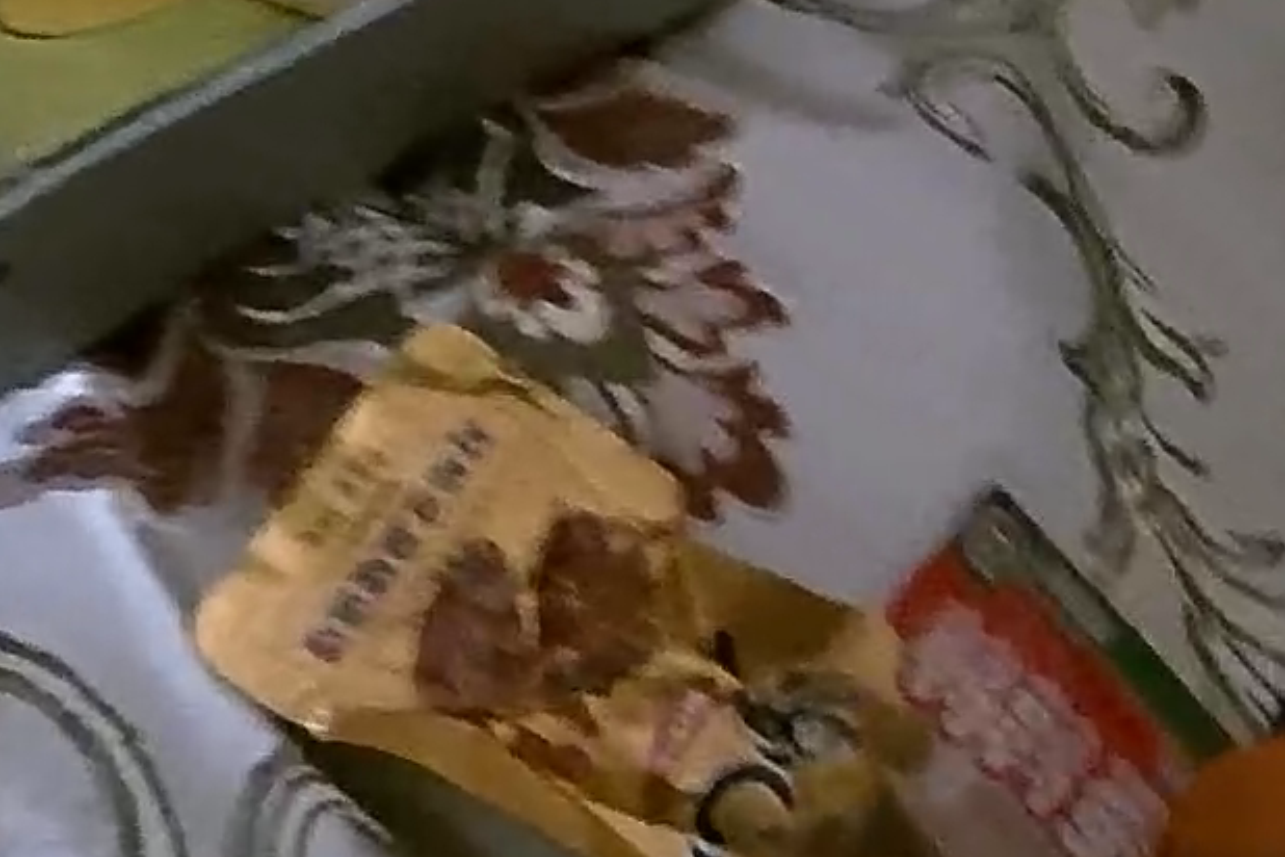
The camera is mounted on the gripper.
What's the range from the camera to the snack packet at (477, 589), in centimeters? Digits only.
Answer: 21.4
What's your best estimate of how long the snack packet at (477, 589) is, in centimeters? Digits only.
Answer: 9.2
